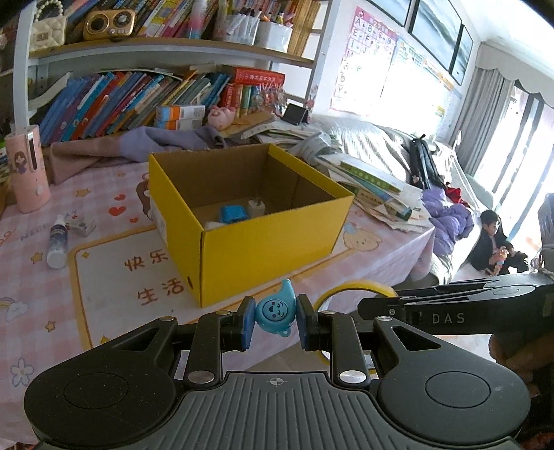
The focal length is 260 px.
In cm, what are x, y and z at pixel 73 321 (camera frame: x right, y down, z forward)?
(-25.3, 10.1, 23.2)

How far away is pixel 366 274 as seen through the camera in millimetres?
449

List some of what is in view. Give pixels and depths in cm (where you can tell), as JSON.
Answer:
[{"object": "pink cylindrical holder", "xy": [28, 170]}, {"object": "little crumpled packet", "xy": [81, 224], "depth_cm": 34.4}, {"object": "small blue smiley-face charm", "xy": [276, 309], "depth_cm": 12.5}, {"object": "small spray bottle", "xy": [57, 244], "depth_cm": 27.7}]

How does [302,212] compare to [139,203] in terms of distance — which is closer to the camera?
[302,212]

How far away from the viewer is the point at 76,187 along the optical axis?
444 millimetres

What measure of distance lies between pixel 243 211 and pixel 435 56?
2449 mm

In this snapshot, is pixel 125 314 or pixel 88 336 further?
pixel 125 314

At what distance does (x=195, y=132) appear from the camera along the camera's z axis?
0.717 metres

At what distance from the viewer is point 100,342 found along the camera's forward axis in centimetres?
22.8

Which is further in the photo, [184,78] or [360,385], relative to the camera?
[184,78]

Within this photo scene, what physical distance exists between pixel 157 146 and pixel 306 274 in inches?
20.82

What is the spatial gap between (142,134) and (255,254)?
0.527 m

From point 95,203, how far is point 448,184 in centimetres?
259.6

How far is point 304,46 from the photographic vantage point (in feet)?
2.542

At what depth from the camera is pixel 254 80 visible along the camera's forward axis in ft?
2.683

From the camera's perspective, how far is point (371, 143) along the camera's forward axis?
1.380 m

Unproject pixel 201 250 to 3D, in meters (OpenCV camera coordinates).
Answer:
(-0.076, 0.011, 0.249)

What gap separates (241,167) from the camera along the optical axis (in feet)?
1.583
